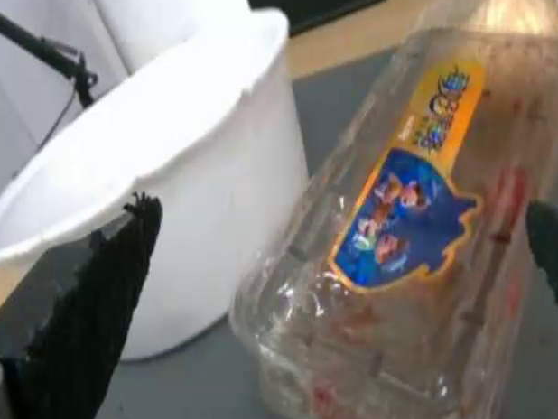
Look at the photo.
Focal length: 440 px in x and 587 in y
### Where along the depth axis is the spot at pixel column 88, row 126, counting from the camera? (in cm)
About 40.0 centimetres

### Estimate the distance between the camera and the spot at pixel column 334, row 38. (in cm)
About 54.6 centimetres

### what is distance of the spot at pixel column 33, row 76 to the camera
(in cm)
About 109.5 centimetres

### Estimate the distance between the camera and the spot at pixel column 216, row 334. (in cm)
About 28.3 centimetres

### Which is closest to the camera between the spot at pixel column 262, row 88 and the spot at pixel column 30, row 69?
The spot at pixel column 262, row 88

